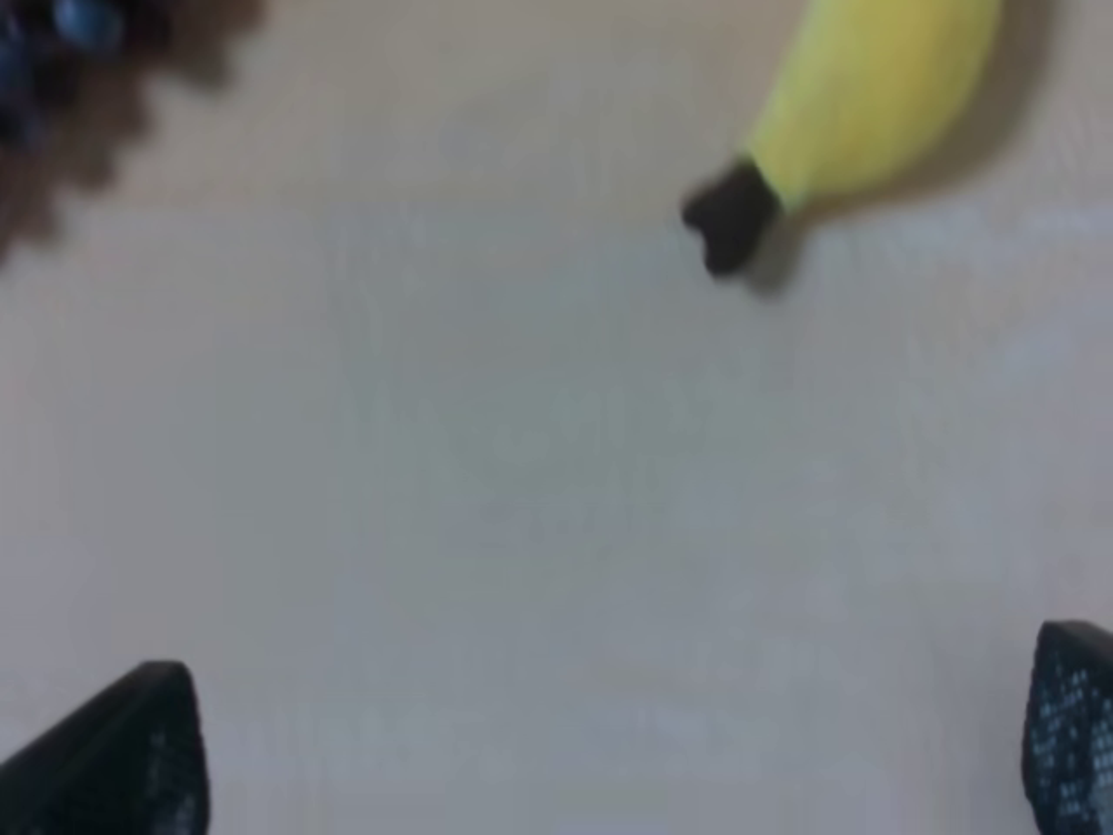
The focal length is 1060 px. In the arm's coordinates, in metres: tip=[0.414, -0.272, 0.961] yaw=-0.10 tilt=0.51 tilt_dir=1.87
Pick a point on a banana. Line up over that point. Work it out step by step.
Banana: pixel (879, 73)
Where the gripper would land: (688, 570)
Gap right in the image ≈ 0.051 m
Gap up in the image ≈ 0.127 m
Image right, in the arm's axes = (cos(yaw), sin(yaw)) = (cos(-0.10), sin(-0.10)) = (0.995, -0.100)
Image up, in the arm's axes = (-sin(yaw), cos(yaw)) = (0.100, 0.995)
Move = gap right × image right + gap up × image up = 0.051 × (0.995, -0.100) + 0.127 × (0.100, 0.995) = (0.063, 0.121) m
Target = tip + move = (0.414, -0.272) + (0.063, 0.121) = (0.477, -0.151) m
Length of the move = √(0.063² + 0.121²) = 0.136 m
Lined up before moving (within 0.02 m)? 0.136 ≥ 0.02, so no
